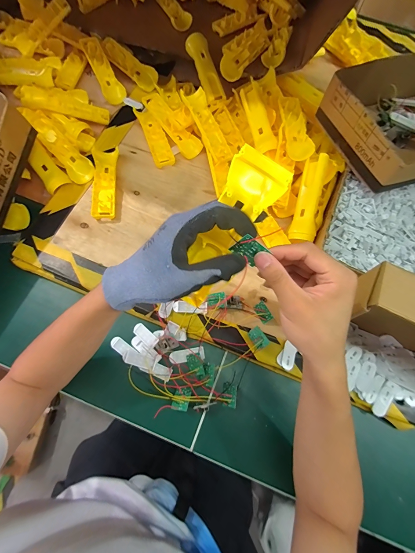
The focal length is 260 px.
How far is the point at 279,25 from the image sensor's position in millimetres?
637

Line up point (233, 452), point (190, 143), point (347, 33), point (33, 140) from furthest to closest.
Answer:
point (347, 33) → point (190, 143) → point (33, 140) → point (233, 452)

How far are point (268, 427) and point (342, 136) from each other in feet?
1.704

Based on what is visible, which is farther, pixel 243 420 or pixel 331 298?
pixel 243 420

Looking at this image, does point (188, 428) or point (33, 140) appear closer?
point (188, 428)

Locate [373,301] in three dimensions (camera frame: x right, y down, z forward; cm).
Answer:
(17.4, 2.7, 27.3)

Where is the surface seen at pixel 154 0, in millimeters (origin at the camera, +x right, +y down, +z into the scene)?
(-138, -727, 684)

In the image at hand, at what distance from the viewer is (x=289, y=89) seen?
610 mm

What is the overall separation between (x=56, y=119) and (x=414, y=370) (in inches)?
32.27

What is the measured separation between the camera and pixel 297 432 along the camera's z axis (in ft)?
1.070

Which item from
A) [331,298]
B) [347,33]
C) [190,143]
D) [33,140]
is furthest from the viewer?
[347,33]

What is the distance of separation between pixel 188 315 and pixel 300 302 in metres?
0.229

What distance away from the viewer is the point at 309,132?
62.0 centimetres

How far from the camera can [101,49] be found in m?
0.617

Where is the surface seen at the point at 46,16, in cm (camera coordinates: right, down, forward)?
(-37.0, -59.9, 59.9)

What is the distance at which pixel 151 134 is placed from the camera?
0.568 meters

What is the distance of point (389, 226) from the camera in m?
0.486

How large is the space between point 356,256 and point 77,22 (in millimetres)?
864

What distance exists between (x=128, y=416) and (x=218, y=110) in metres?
0.650

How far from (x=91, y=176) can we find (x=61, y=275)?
0.209 m

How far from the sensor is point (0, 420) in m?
0.304

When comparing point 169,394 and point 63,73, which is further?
point 63,73

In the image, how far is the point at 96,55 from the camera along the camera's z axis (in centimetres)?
61.0
